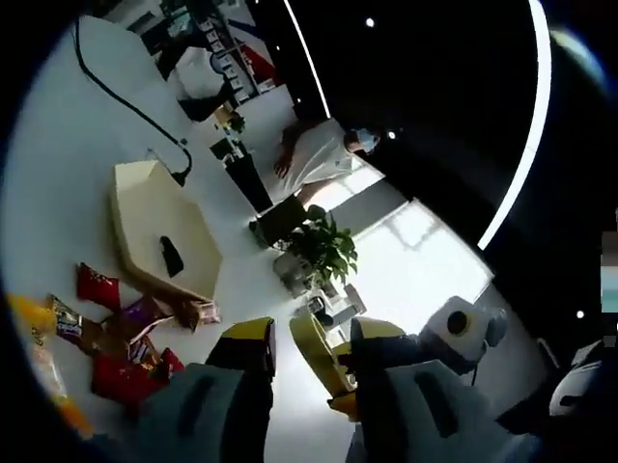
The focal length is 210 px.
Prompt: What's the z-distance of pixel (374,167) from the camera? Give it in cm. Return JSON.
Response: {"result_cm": 335.1}

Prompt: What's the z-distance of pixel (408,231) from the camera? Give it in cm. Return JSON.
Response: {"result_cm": 255.3}

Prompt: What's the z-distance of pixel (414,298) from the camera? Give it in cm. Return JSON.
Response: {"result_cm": 207.2}

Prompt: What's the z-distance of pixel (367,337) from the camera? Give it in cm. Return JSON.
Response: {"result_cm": 8.2}

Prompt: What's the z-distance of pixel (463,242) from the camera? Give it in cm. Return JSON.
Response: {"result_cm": 216.2}

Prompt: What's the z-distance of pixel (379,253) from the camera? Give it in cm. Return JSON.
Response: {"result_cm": 252.8}

